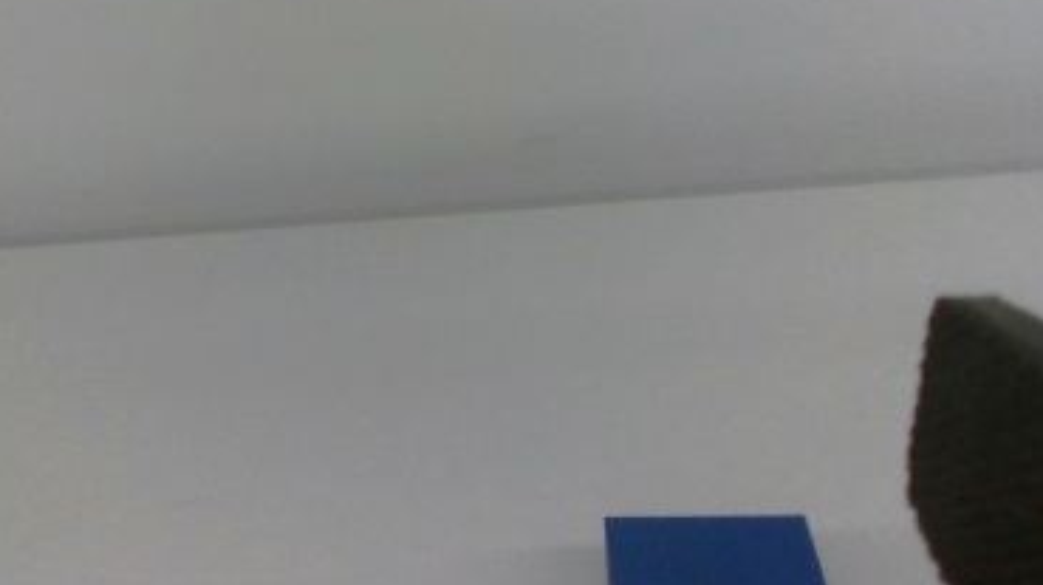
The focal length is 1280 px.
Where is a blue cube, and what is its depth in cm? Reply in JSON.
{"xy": [719, 563], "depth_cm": 32.0}
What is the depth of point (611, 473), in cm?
42.5
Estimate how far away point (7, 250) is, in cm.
61.7
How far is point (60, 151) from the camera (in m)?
0.648
